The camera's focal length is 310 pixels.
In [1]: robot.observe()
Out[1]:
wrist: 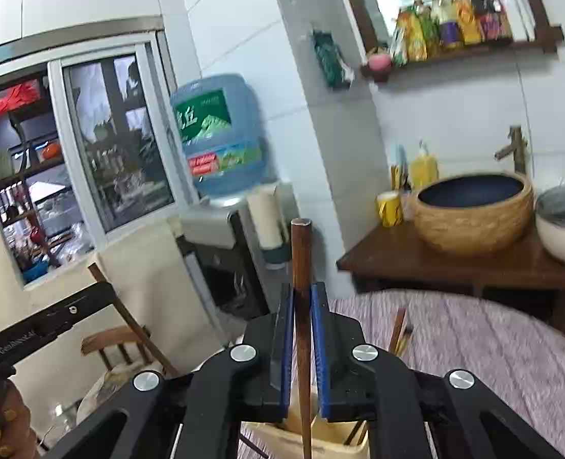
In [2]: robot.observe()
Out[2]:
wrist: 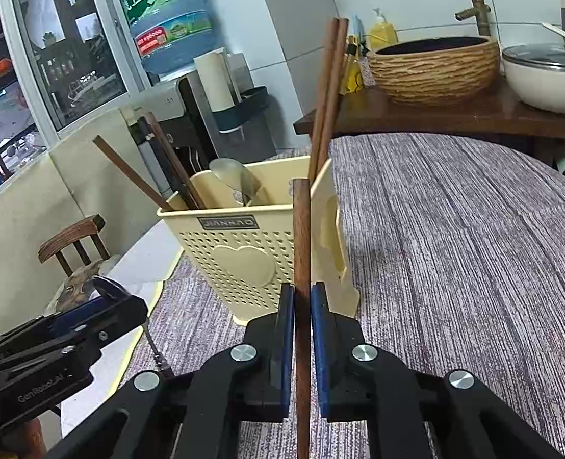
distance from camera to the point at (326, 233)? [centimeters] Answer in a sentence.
From where the picture was taken, the point at (326, 233) is about 22.9 cm away.

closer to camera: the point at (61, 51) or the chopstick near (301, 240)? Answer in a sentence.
In this photo, of the point at (61, 51) and the chopstick near (301, 240), the one closer to the camera is the chopstick near (301, 240).

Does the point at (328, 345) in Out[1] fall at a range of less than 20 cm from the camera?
Yes.

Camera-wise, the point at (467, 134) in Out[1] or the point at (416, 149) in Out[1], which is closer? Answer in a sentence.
Of the point at (467, 134) in Out[1] and the point at (416, 149) in Out[1], nearest the camera position is the point at (467, 134) in Out[1].

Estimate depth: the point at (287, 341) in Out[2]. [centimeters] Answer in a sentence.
Relative to the camera, the point at (287, 341) in Out[2] sits at a depth of 8.6 cm.

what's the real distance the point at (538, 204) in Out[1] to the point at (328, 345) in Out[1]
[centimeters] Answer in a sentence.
The Euclidean distance from the point at (538, 204) in Out[1] to the point at (328, 345) in Out[1] measures 79.2 cm.

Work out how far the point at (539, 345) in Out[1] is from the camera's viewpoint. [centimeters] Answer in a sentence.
Relative to the camera, the point at (539, 345) in Out[1] sits at a depth of 37.7 cm.

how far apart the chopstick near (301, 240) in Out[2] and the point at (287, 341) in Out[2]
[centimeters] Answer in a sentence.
The chopstick near (301, 240) in Out[2] and the point at (287, 341) in Out[2] sit about 4.8 cm from each other.

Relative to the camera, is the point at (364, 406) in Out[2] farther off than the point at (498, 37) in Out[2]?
No.

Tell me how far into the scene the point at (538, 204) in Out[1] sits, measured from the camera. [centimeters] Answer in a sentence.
The point at (538, 204) in Out[1] sits 57.9 cm from the camera.

